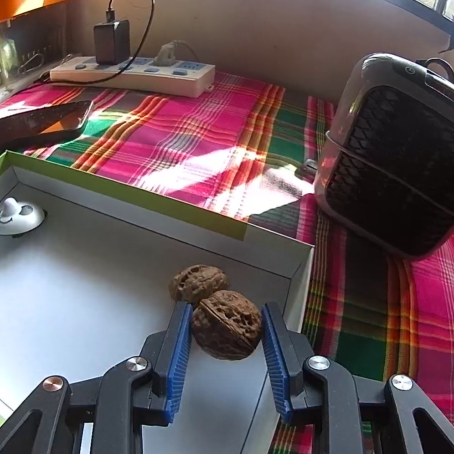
In terms of depth, which comes first from the camera: the white knobbed gadget at x=16, y=216 or the dark walnut at x=226, y=321?
dark walnut
Not the length, the width: how wide is the dark walnut at x=226, y=321? (Unit: centimeters) Leave out the unit.
2.8
How far is the brown wrinkled walnut at x=196, y=282 from me, looking through this camera? (Unit: centimeters) Leave out the unit.
13.1
